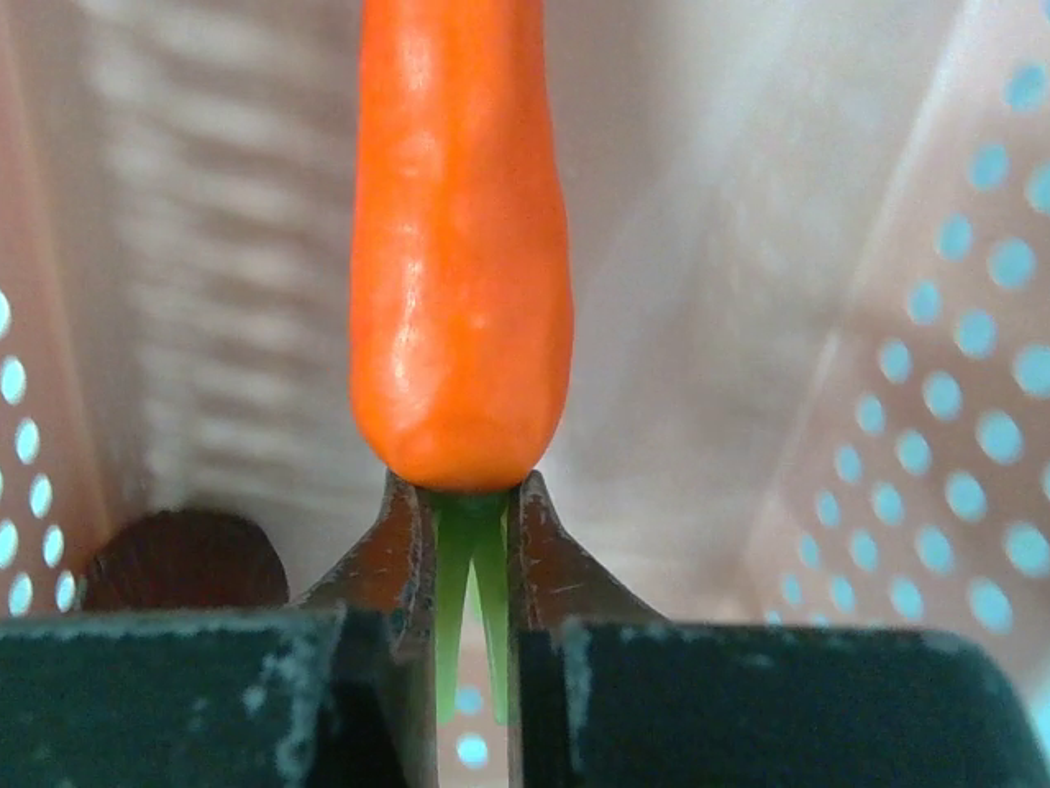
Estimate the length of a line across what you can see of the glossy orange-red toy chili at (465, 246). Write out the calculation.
Actual size ≈ 3.5 cm
Opposite edges: (351, 246), (568, 246)
Size in the image = 568 − 351 = 217 px
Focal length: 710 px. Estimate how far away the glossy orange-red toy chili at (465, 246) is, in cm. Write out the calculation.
Depth = focal length × actual size / size in the image = 710 × 3.5 / 217 = 11.5 cm
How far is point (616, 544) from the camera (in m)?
0.210
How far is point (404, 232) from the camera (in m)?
0.106
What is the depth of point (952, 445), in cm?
16.1
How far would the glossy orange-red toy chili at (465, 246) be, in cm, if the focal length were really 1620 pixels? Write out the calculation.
Depth = focal length × actual size / size in the image = 1620 × 3.5 / 217 = 26.1 cm
